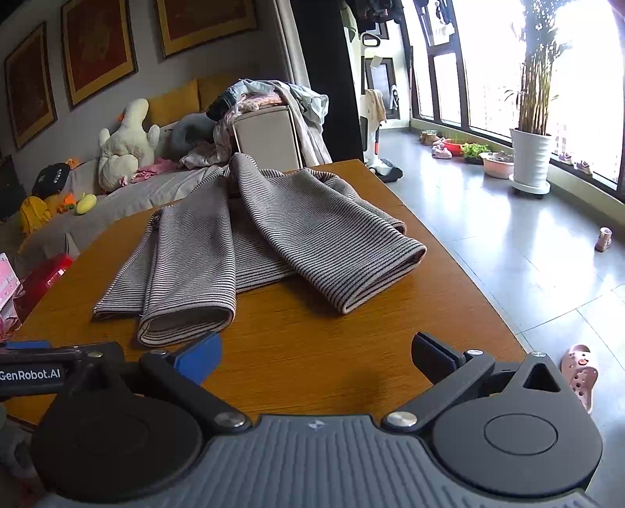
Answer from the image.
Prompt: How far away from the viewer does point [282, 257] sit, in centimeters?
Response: Roughly 26.7 cm

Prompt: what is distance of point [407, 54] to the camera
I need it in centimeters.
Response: Roughly 329.2 cm

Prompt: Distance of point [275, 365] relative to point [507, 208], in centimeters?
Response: Roughly 177.5 cm

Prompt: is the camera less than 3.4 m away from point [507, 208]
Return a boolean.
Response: True

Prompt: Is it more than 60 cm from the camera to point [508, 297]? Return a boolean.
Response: True

